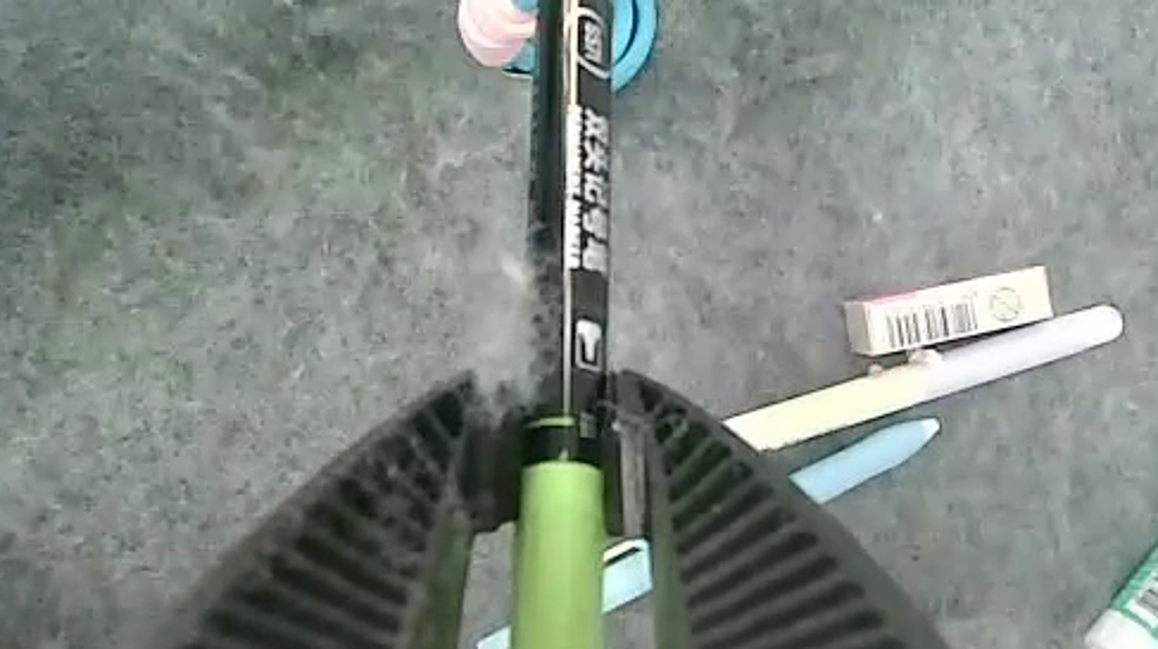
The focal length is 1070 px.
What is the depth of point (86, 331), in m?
0.27
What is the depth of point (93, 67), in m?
0.27
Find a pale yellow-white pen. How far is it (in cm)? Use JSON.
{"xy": [926, 379], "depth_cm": 31.6}
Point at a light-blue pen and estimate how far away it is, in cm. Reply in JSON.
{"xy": [854, 464], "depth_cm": 31.0}
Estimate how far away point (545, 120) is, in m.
0.14
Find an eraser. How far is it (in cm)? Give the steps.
Pixel: (947, 312)
Edges: (847, 332), (1048, 294)
Size in pixels = sqrt((1048 - 847)^2 + (332 - 294)^2) = 205 px
True size: about 6.3 cm
Depth = focal length * true size / size in pixels = 1070 * 6.3 / 205 = 32.9 cm
